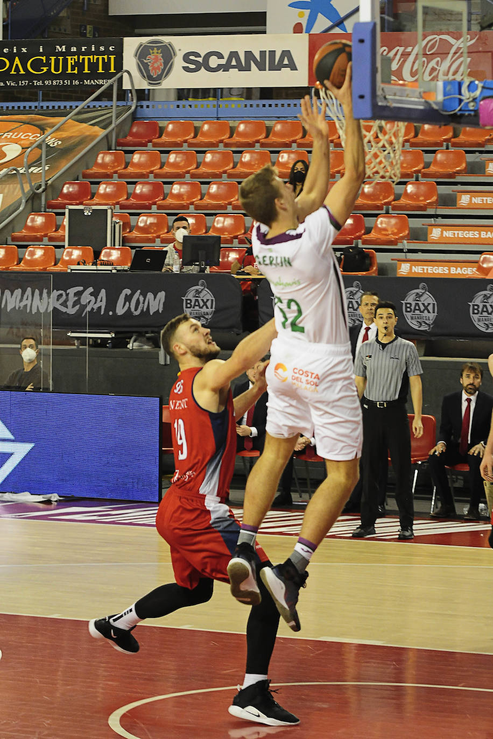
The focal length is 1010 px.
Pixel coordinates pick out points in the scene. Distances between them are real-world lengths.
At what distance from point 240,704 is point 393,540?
451cm

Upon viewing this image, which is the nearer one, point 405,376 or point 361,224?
point 405,376

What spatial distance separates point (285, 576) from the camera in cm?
444

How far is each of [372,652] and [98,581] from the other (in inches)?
97.1

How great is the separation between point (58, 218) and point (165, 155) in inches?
91.5

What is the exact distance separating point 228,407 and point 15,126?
52.5 ft

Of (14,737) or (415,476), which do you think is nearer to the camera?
(14,737)

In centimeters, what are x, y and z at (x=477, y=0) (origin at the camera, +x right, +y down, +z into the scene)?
(118, -189, 516)

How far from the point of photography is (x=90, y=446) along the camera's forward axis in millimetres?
10547

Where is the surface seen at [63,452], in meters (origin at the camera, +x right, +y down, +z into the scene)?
(-1.94, 0.88, 10.68)

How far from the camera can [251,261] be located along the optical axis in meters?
12.7

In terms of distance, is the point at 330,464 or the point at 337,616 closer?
the point at 330,464

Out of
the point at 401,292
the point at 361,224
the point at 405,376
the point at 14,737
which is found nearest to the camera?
the point at 14,737

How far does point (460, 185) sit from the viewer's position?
1538cm

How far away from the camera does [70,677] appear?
5.23 m

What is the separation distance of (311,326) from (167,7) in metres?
18.7

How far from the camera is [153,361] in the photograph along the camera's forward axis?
38.9 feet

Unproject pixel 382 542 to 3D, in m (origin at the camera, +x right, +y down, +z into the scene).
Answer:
(1.19, 1.52, 8.86)

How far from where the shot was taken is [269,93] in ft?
74.8

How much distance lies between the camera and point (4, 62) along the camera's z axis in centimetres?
1923

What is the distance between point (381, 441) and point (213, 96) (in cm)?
1196

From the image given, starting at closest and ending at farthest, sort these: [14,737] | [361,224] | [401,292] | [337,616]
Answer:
[14,737]
[337,616]
[401,292]
[361,224]

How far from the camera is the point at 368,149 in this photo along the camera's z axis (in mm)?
5859
